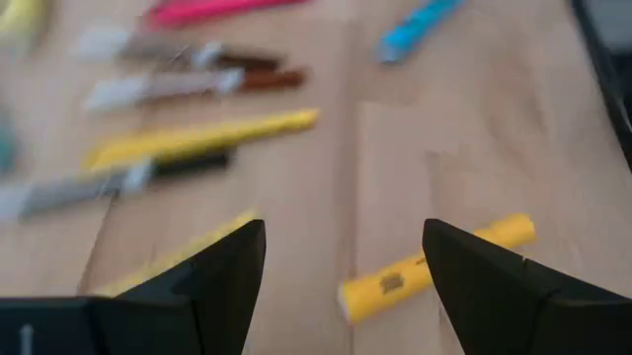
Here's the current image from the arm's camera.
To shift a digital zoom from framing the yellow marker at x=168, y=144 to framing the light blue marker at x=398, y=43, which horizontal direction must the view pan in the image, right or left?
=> Right.
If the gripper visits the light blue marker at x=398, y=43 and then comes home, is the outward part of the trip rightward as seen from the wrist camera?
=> Yes.
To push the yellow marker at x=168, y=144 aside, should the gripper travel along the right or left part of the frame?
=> Left.
